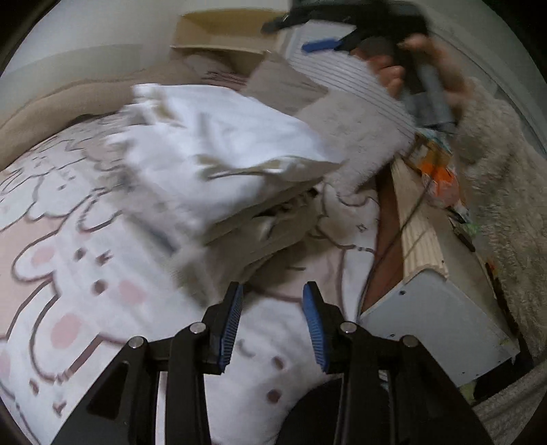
* **point (x=432, y=295) observed depth (centimetres):** 19
* **nearest to cam (point (x=422, y=282)|point (x=137, y=193)):** point (x=422, y=282)
* **camera range to point (x=139, y=230) (centimetres):** 31
